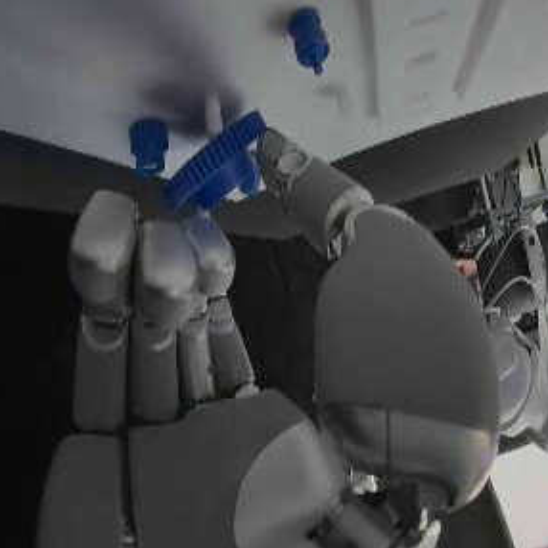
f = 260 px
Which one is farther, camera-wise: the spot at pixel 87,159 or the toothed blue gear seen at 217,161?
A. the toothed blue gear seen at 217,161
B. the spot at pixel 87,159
B.
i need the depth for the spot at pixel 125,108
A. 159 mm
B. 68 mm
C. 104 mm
C.
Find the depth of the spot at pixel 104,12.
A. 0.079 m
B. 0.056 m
B.
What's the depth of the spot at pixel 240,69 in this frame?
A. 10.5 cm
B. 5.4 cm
A.
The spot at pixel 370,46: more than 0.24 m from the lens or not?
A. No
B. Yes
A.
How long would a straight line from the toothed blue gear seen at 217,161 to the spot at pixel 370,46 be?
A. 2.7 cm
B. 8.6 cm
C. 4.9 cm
B.
